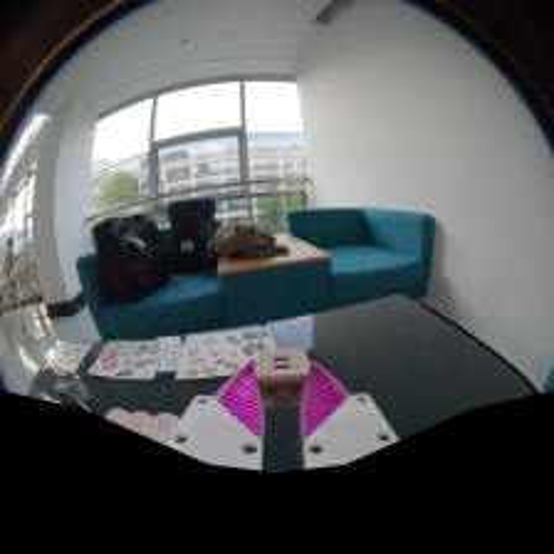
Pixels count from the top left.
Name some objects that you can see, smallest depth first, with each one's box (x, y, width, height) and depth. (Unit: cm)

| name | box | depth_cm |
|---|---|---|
| sticker sheet | [89, 339, 77, 42] | 39.6 |
| sticker sheet | [176, 326, 99, 52] | 44.3 |
| black bag | [94, 215, 77, 89] | 77.4 |
| brown cloth bag | [208, 223, 81, 37] | 89.5 |
| black bag | [168, 198, 50, 74] | 116.0 |
| teal sofa | [77, 208, 356, 133] | 122.5 |

